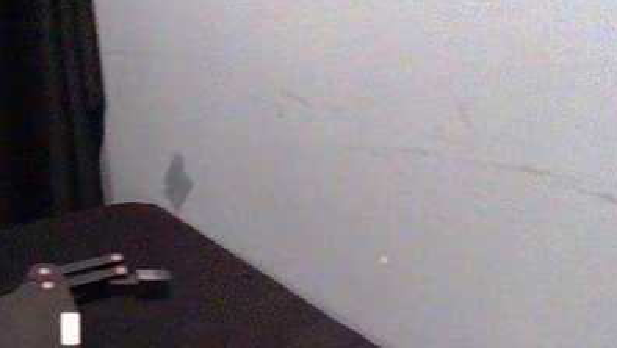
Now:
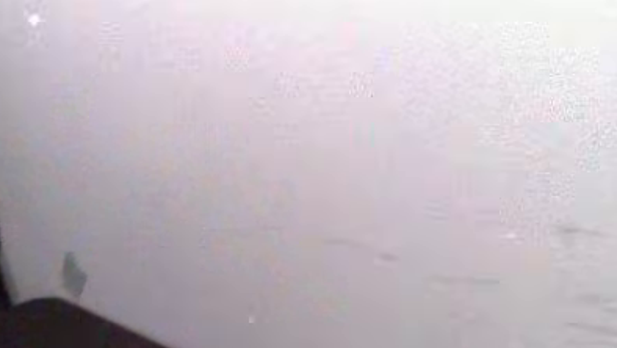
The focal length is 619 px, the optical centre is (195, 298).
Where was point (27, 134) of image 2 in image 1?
[157, 9]
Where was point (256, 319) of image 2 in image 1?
[391, 259]
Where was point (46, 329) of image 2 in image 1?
[138, 234]
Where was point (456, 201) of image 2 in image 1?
out of view
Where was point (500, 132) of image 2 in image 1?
out of view
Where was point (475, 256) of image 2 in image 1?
out of view
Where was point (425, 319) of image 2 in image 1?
out of view
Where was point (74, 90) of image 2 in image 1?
out of view
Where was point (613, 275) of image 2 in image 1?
out of view
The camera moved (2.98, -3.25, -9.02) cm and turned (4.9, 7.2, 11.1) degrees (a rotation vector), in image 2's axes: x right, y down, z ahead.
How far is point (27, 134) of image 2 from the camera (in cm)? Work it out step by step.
Same point in image 1: (157, 9)
Lens distortion: small
Corrected for the turn = (157, 9) rotated by (-4.9, -7.2, -11.1) degrees = (31, 85)
Parallax in y = 85 - 134 = -49 px
Pixels from centre = 85 - 298 = -213 px
Depth = (focal length · move down - pixels from centre · move ahead) / parallax = (619 · (-3.25) - (-213) · (-9.02)) / (-49) = (-2011.75 - 1921.26) / (-49) = -3933.01 / (-49) = 80.3 cm
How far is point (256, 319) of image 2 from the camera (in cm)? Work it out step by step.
Same point in image 1: (391, 259)
Lens distortion: small
Corrected for the turn = (391, 259) rotated by (-4.9, -7.2, -11.1) degrees = (302, 284)
Parallax in x = 302 - 256 = 46 px
Pixels from centre = 302 - 195 = 107 px
Depth = (focal length · move right - pixels from centre · move ahead) / parallax = (619 · 2.98 - 107 · (-9.02)) / 46 = (1844.62 - (-965.14)) / 46 = 2809.76 / 46 = 61.1 cm
